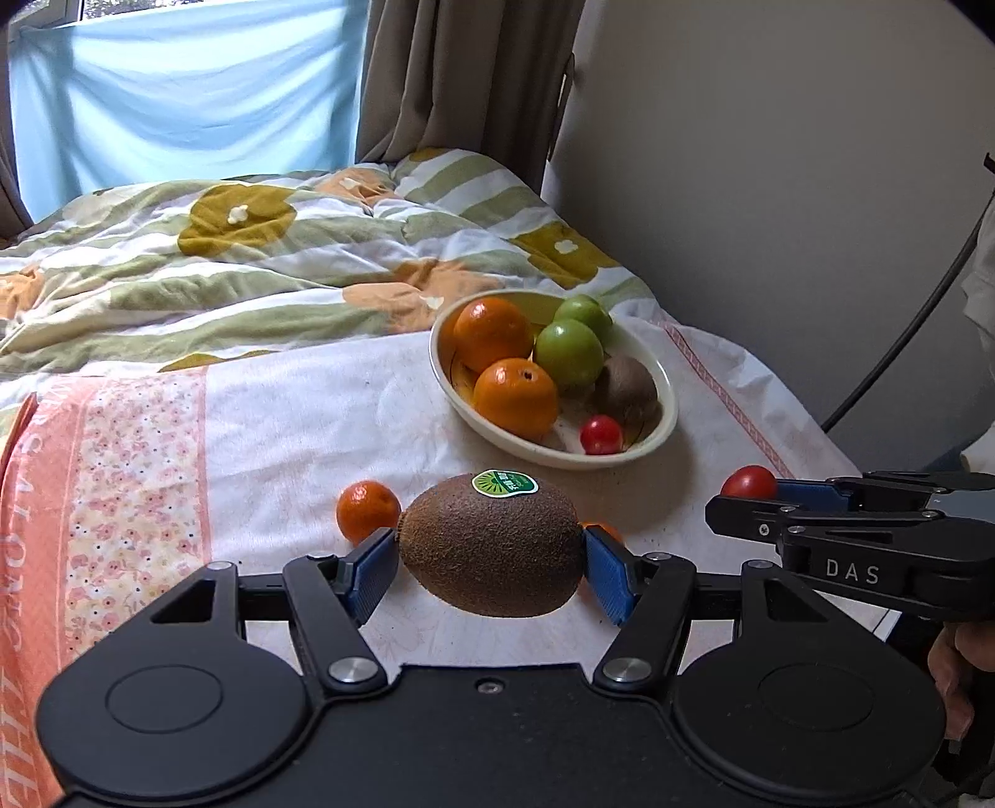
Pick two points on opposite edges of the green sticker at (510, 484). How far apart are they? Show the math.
Real size: about 2.1 cm
Edges: (471, 482), (537, 487)
Size in pixels = sqrt((537 - 471)^2 + (487 - 482)^2) = 66 px
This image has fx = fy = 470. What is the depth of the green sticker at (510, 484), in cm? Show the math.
Distance from the camera = focal length * real size / size in pixels = 470 * 2.1 / 66 = 15.0 cm
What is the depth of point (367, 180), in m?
1.05
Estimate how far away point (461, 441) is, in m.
0.33
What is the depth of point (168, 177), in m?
1.01
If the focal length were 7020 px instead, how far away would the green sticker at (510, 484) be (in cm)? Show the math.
Distance from the camera = focal length * real size / size in pixels = 7020 * 2.1 / 66 = 223.4 cm
